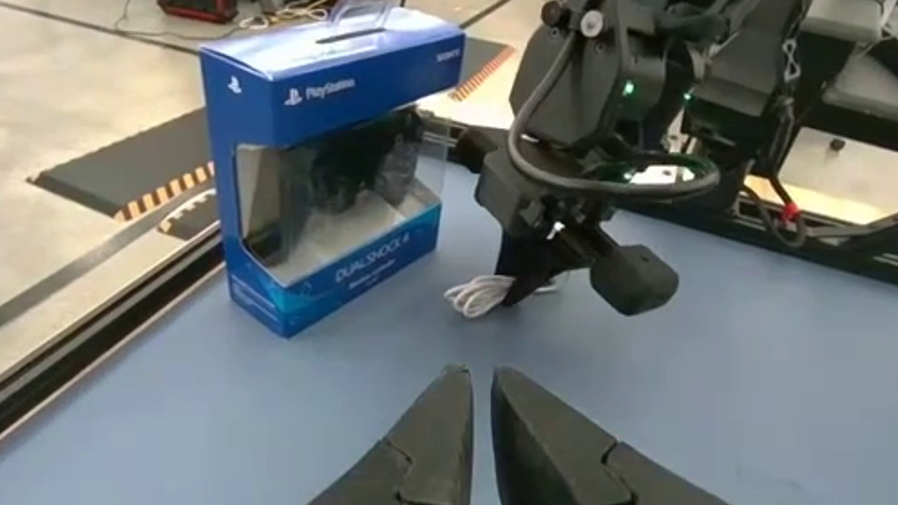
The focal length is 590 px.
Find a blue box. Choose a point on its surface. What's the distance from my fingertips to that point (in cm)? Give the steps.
Where the fingertips would meet: at (485, 391), depth ~ 11.0 cm
Blue box: at (326, 200), depth ~ 42.4 cm
Forward = object depth - fingertip depth = 42.4 - 11.0 = 31.4 cm
Right of the fingertips ~ -8.5 cm
Down from the fingertips ~ -8.4 cm
Total distance = sqrt(forward**2 + right**2 + down**2) = sqrt(31.4**2 + (-8.5)**2 + (-8.4)**2) = 33.6 cm
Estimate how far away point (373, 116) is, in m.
0.40
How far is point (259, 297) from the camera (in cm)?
43.2
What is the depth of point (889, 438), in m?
0.43
